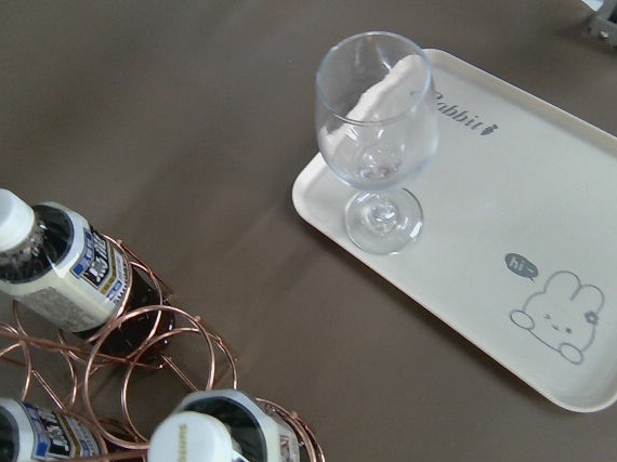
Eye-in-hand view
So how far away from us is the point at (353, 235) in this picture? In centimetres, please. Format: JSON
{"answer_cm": 44.8}
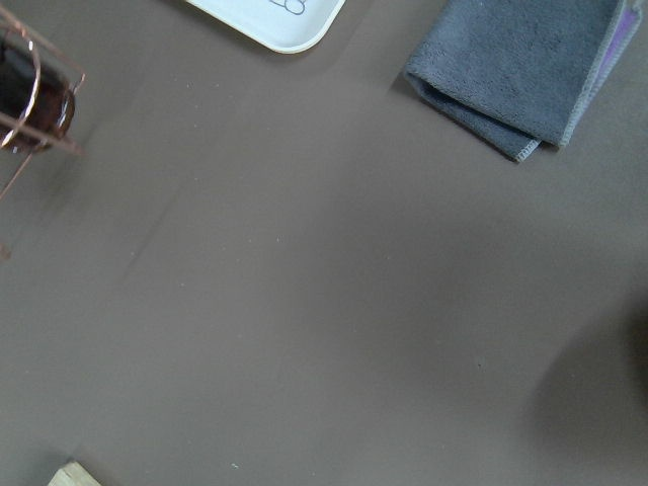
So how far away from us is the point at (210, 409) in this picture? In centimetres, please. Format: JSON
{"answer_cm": 37.6}
